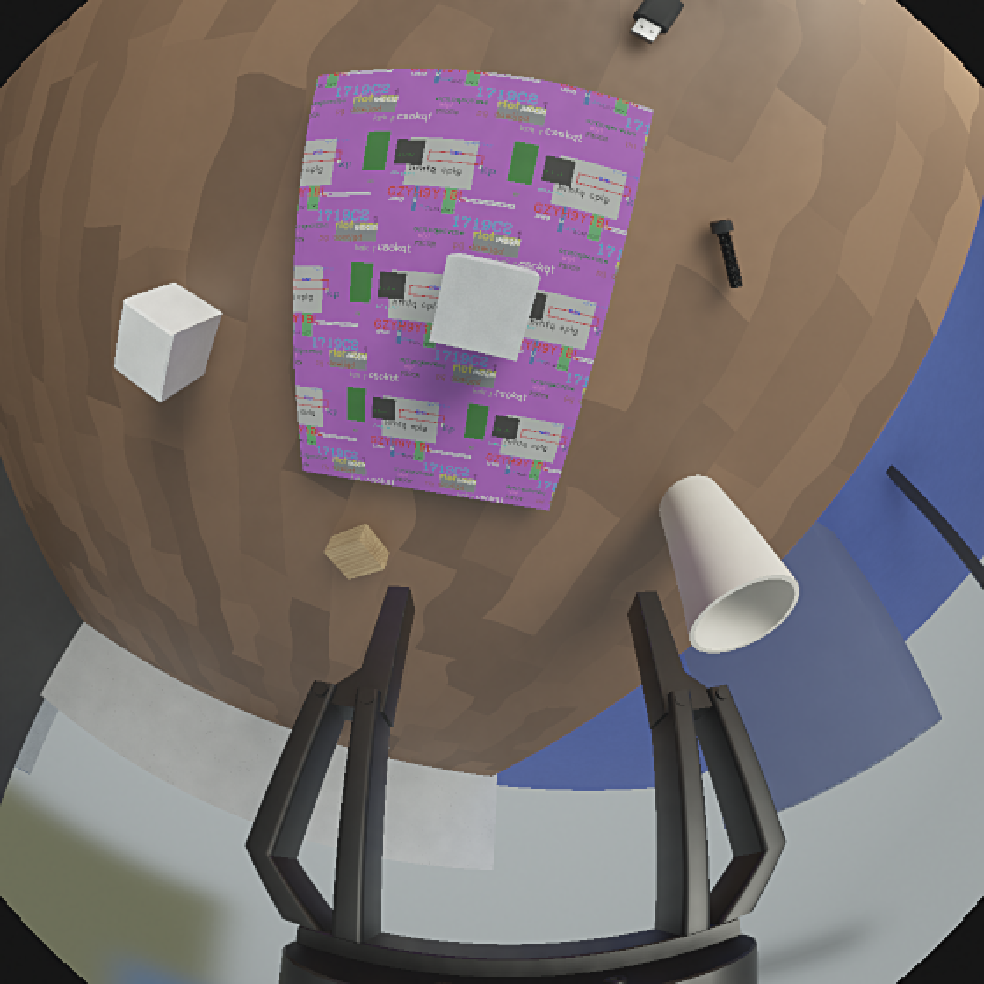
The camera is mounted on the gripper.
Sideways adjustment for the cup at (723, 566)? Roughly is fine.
10 cm to the right
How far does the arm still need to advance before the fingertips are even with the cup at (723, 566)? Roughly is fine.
3 cm
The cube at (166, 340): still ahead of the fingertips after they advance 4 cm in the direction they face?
yes
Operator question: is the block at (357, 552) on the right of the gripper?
no
